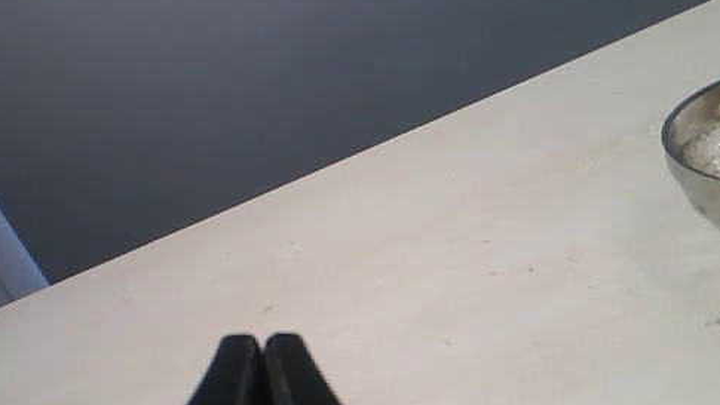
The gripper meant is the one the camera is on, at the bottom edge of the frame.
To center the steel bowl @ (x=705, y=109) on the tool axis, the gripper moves 26 centimetres right and 3 centimetres down.
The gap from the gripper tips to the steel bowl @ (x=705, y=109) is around 42 centimetres.
